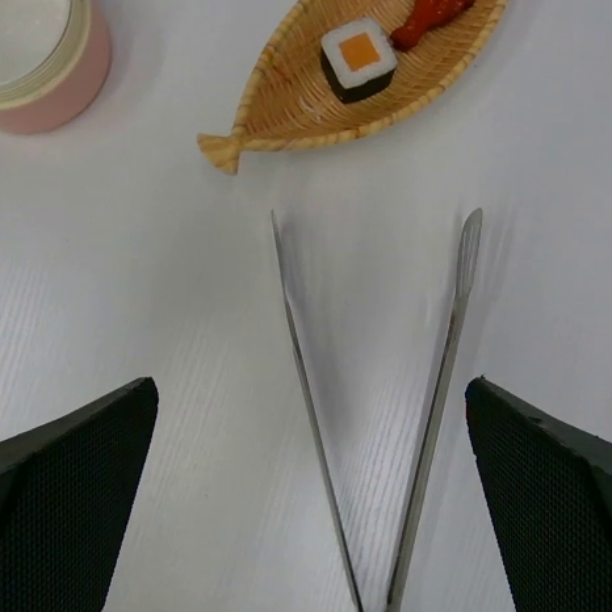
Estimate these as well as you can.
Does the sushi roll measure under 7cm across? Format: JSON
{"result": true}
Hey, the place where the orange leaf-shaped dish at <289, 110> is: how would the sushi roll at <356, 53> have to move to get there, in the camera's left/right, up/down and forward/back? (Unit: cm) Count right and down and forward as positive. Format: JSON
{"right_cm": -4.3, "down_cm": 3.4, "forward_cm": 0.8}
